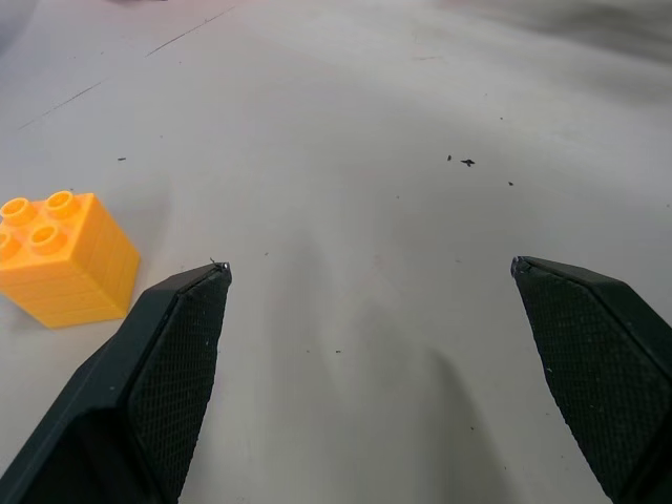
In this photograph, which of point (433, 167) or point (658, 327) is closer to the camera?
point (658, 327)

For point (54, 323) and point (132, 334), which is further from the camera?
point (54, 323)

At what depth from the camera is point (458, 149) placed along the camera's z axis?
0.20 m

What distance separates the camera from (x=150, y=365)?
0.06 metres

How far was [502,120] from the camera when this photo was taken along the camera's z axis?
0.697ft

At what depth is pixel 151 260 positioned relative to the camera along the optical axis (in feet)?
0.58

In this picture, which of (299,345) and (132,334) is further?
(299,345)

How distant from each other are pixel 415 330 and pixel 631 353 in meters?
0.08

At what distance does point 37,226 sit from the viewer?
0.444 feet

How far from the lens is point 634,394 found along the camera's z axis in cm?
6.2

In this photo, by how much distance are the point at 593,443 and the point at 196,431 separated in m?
0.07

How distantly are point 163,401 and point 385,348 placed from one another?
8.8 centimetres

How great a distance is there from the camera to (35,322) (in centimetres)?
16.1

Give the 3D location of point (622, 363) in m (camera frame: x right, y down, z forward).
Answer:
(0.045, 0.017, 0.064)

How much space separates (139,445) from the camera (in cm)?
5.8

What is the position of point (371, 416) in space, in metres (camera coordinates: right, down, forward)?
(0.011, 0.050, 0.126)

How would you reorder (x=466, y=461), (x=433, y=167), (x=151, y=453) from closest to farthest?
(x=151, y=453) → (x=466, y=461) → (x=433, y=167)

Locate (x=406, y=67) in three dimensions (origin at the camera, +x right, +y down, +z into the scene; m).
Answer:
(0.044, -0.115, 0.254)

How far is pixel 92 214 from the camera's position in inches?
5.68

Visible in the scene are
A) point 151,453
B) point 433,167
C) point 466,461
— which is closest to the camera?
point 151,453

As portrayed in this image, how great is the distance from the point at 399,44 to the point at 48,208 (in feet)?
0.75

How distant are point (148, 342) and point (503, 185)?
0.16 metres
